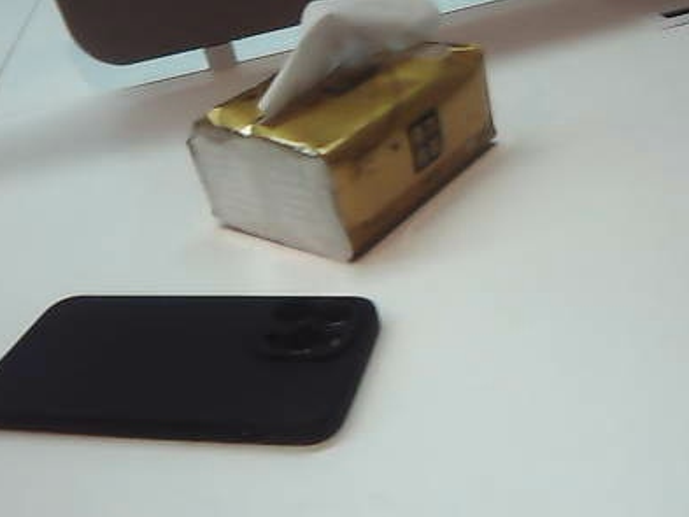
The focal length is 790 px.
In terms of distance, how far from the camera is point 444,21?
2.156 ft

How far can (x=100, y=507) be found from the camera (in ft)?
0.940

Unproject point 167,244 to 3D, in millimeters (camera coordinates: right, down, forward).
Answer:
(-94, -7, 440)

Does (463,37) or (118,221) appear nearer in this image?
(118,221)

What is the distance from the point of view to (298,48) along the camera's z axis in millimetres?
390

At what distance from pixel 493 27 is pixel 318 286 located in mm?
342

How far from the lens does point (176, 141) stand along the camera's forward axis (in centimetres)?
55.9

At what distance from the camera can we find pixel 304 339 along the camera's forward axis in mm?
324

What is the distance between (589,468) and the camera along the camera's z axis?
0.250m

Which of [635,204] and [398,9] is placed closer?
[635,204]

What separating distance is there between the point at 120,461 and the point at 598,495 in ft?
0.574

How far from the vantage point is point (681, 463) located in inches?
9.59

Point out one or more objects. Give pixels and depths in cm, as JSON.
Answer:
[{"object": "gold tissue box", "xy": [349, 151], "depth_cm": 36.8}, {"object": "flat black phone", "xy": [183, 368], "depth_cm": 32.7}]

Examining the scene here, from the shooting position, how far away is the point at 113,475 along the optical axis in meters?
0.298

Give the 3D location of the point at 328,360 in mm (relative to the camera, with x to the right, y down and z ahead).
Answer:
(-6, 40, 311)

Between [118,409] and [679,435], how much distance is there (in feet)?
0.681

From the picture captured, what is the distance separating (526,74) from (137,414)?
353 millimetres

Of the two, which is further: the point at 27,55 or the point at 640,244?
the point at 27,55
